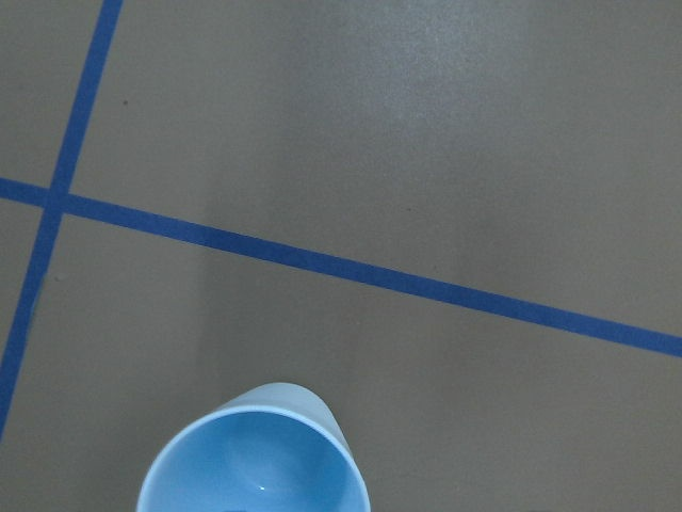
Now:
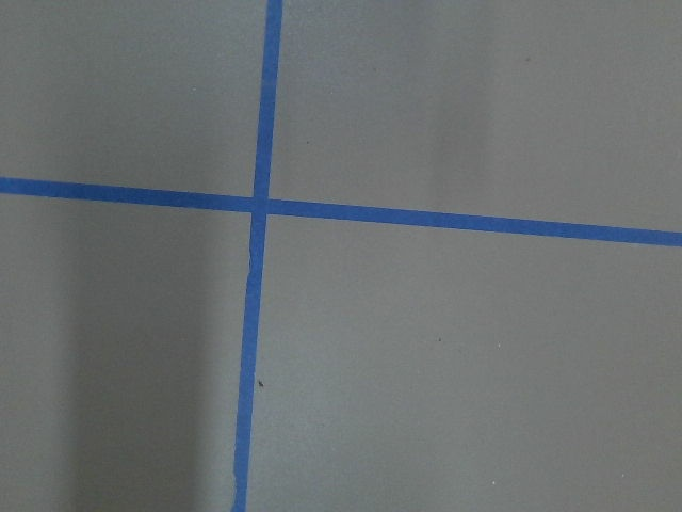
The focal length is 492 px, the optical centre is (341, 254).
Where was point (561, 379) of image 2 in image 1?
out of view
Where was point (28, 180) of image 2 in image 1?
[553, 310]
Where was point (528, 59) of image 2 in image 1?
out of view
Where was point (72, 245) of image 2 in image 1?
[592, 399]
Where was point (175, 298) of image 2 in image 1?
out of view
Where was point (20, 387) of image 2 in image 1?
out of view
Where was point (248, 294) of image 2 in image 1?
out of view
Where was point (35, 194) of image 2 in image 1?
[558, 328]
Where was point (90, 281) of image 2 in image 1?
[604, 448]
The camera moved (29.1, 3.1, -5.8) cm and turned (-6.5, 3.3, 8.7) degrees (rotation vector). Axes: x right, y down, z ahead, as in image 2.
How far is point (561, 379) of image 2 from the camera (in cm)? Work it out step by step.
Match in image 1: out of view, so can't triangulate
Estimated depth ≈ 35.2 cm
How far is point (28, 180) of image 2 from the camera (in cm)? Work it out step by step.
Match in image 1: (553, 310)
Lens distortion: small
Without the rotation = (553, 310) rotated by (6.5, -3.3, -8.7) degrees = (521, 224)
Disparity in x = 521 - 28 = 493 px
Pixels from centre = 521 - 341 = 180 px
Depth = (focal length · move right - pixels from centre · move ahead) / disparity = (492 · 29.1 - 180 · (-5.8)) / 493 = (14317.2 - (-1044)) / 493 = 15361.2 / 493 = 31.2 cm
